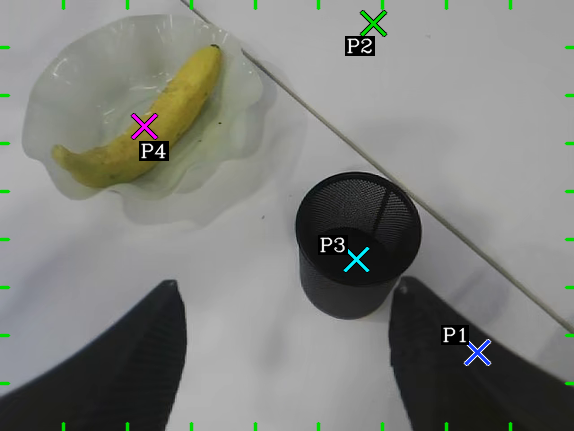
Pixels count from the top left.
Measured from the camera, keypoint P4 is 42.2 cm away.
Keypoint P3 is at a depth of 38.2 cm.
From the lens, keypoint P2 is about 52.3 cm away.
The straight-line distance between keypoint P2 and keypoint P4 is 29.2 cm.
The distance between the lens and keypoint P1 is 8.1 cm.
